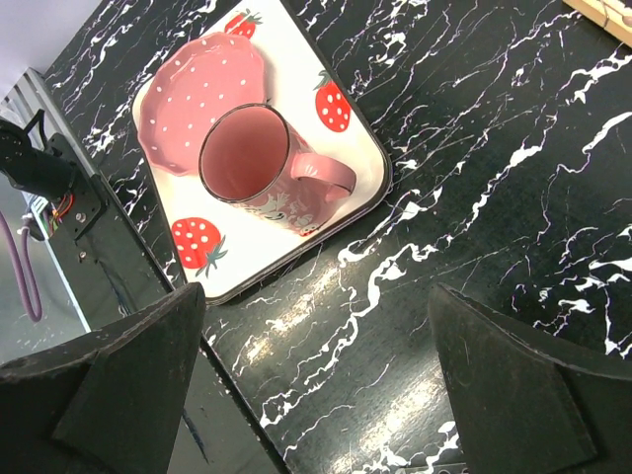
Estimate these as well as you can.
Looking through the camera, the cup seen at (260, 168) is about 0.366 metres away.
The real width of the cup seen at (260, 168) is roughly 0.074 metres.
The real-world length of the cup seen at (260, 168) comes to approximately 0.138 metres.
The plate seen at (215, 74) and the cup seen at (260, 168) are 0.213 metres apart.
